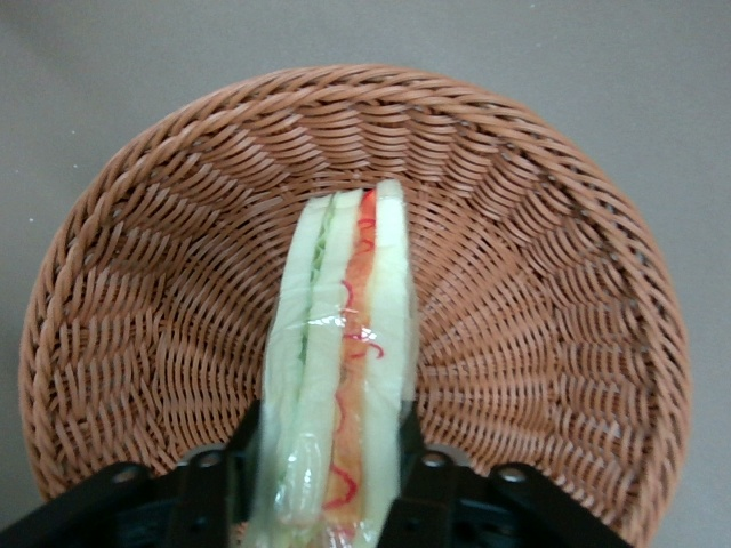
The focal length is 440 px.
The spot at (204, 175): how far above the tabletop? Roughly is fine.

It's 37 millimetres up.

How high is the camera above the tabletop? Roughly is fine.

The camera is at 242 millimetres.

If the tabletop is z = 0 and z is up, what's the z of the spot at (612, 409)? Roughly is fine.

Its height is 42 millimetres.

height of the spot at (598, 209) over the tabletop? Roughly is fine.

It's 60 millimetres up.

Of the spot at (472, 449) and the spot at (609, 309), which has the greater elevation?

The spot at (609, 309) is higher.

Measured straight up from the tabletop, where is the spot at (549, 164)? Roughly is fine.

Its height is 60 millimetres.

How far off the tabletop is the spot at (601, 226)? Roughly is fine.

It's 59 millimetres up.

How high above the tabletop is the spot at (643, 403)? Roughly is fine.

It's 55 millimetres up.

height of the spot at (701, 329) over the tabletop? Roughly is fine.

It's 0 millimetres up.

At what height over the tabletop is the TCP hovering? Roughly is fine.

I'd estimate 87 millimetres.

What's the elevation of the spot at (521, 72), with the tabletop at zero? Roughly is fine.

Its height is 0 millimetres.

